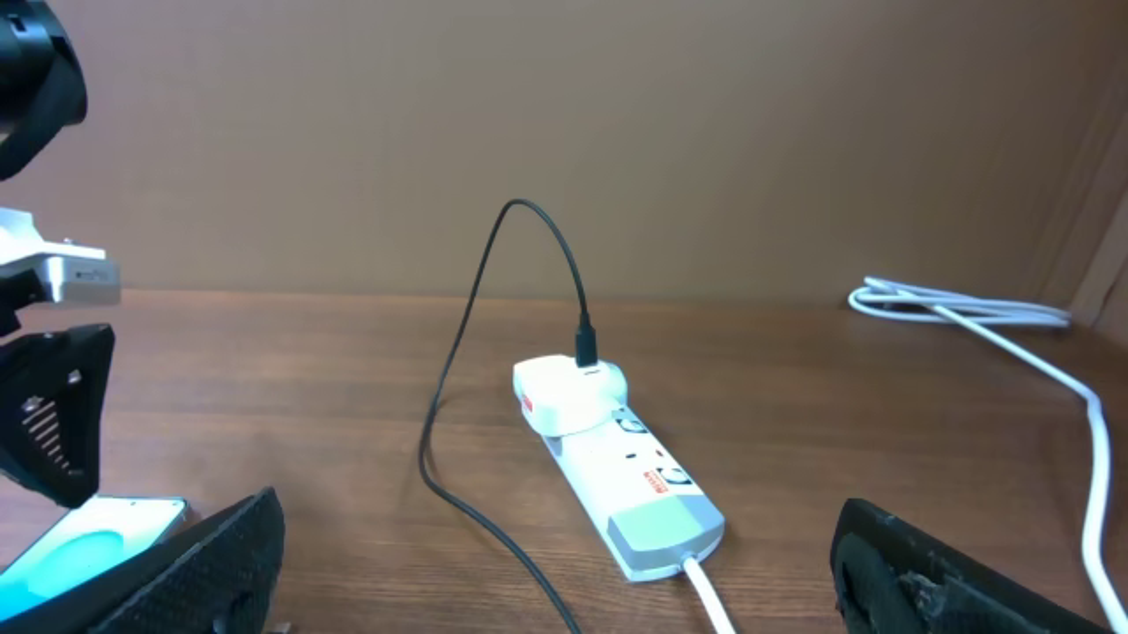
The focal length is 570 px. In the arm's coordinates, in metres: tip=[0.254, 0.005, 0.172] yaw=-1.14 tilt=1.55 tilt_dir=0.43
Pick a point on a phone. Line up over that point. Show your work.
Phone: pixel (103, 534)
Going straight down, the gripper lands: below the image
Offset right in the image ~ -0.250 m
Offset up in the image ~ 0.157 m
Image right, in the arm's axes = (cos(yaw), sin(yaw)) = (cos(-1.14), sin(-1.14)) = (0.418, -0.909)
Image up, in the arm's axes = (-sin(yaw), cos(yaw)) = (0.909, 0.418)
Move = offset right * image right + offset up * image up = -0.250 * (0.418, -0.909) + 0.157 * (0.909, 0.418) = (0.038, 0.293) m
New position = tip + move = (0.254, 0.005) + (0.038, 0.293) = (0.292, 0.298) m
Distance to move = sqrt(0.038**2 + 0.293**2) = 0.295 m
Already lined up (within 0.02 m)? 0.295 >= 0.02, so no
